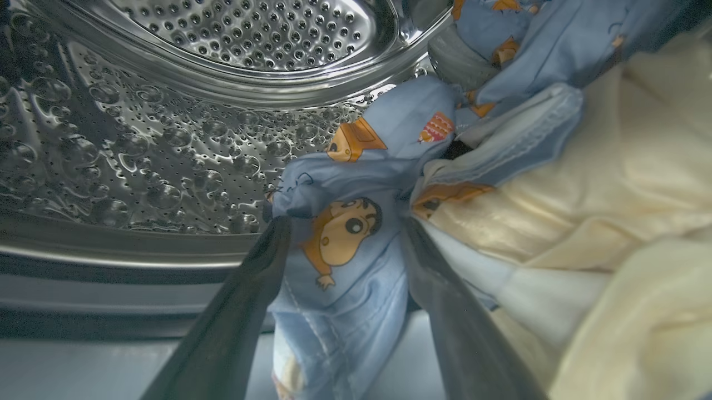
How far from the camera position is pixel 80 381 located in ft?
0.339

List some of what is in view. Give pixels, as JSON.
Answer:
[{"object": "clothes", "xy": [401, 116]}, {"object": "steel drum", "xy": [167, 139]}]

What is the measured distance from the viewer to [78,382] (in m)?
0.103
